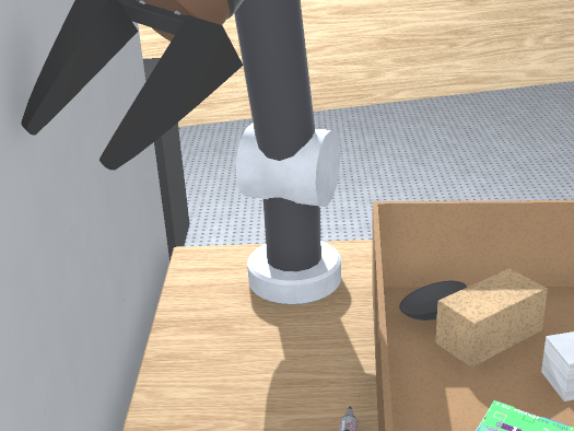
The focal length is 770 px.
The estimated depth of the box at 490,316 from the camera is 0.801 metres.
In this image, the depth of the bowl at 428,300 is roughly 0.928 metres.
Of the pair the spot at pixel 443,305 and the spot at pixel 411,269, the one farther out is the spot at pixel 411,269.
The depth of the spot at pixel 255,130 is 0.882 metres.
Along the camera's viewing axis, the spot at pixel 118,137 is 0.503 metres out.
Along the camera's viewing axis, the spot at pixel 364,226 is 2.723 metres out.
